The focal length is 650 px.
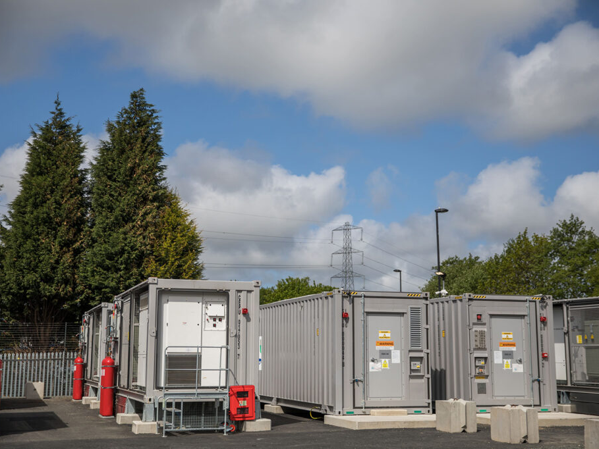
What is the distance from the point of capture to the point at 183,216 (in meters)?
41.3

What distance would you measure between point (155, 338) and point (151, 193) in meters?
24.3

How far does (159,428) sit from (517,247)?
36.0 meters

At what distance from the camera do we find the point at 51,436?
13.0m

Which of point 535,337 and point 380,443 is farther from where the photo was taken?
point 535,337

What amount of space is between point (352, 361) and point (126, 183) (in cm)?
2470

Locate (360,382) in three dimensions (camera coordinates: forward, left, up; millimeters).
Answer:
(15397, -1443, -3734)

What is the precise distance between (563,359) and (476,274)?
41063 mm

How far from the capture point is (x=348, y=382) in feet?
50.2

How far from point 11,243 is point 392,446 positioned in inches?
1138

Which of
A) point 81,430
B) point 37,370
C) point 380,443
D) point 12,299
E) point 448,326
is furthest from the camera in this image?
point 12,299

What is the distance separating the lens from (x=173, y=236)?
131 ft

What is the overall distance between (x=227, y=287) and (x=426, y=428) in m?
5.39

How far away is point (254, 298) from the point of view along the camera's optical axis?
14.2 metres

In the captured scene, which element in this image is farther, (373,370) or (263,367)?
(263,367)

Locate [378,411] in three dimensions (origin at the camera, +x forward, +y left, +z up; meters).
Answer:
(15.24, -1.84, -4.35)

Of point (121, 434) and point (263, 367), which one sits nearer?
point (121, 434)

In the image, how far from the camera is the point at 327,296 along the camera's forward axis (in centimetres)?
1577

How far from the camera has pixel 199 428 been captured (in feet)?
44.0

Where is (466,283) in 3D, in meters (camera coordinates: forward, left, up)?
(57.00, -14.59, -5.14)

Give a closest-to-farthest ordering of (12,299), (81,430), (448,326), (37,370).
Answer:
(81,430), (448,326), (37,370), (12,299)

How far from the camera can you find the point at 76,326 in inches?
1348

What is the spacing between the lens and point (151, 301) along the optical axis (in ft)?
44.1
